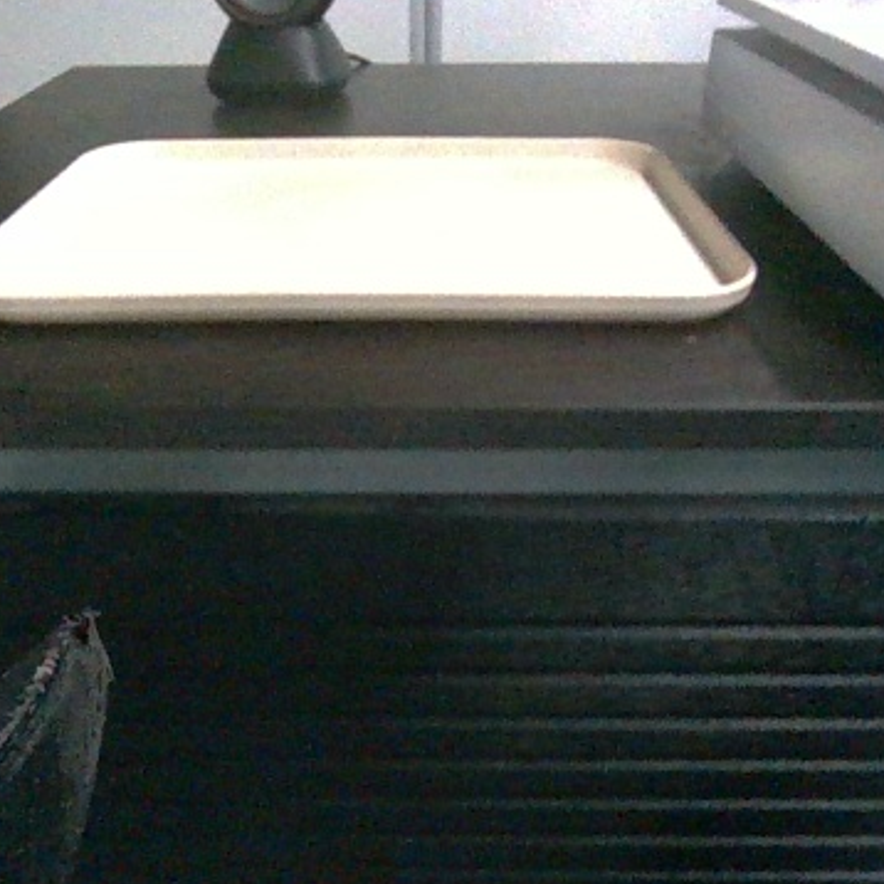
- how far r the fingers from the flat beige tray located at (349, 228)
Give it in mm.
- About 382 millimeters straight-line.
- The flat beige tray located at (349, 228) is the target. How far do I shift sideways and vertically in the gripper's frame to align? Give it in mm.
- The gripper should go 38 millimeters left and 80 millimeters down.
